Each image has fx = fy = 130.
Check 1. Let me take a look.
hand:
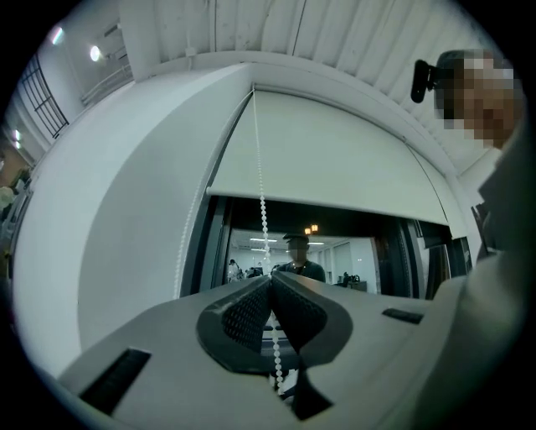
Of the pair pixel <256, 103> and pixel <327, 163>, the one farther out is pixel <256, 103>.
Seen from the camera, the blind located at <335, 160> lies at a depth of 44 cm.
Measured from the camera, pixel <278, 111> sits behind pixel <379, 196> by 18 cm.
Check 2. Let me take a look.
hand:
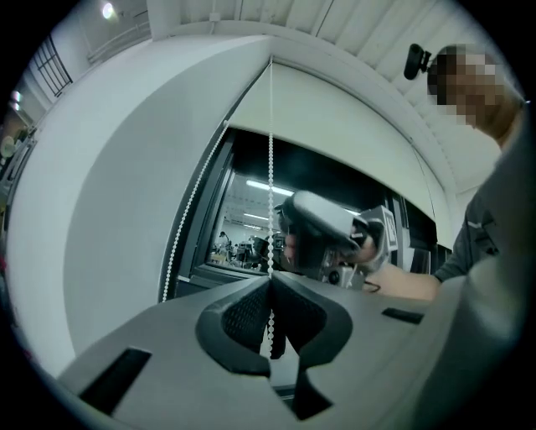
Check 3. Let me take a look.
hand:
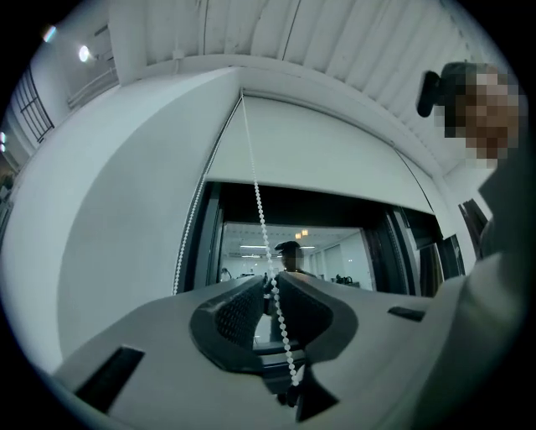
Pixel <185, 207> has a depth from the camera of 28 cm.
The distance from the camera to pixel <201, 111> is 27 cm.
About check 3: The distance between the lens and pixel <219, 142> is 41 cm.
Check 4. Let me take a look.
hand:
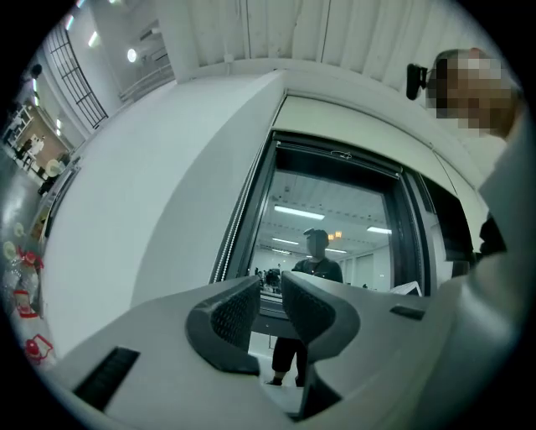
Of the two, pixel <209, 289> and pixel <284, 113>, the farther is pixel <284, 113>.
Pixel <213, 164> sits 26 cm from the camera.
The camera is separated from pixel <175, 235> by 19 cm.
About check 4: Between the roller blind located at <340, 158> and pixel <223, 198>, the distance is 61 cm.
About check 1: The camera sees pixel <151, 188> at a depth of 16 cm.
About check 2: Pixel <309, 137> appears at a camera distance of 40 cm.
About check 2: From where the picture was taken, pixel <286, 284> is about 9 cm away.
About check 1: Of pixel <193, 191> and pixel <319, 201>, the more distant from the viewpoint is pixel <319, 201>.
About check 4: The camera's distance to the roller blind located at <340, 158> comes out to 58 cm.
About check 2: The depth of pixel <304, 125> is 42 cm.
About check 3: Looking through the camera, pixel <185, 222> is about 28 cm away.
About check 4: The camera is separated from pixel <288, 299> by 9 cm.
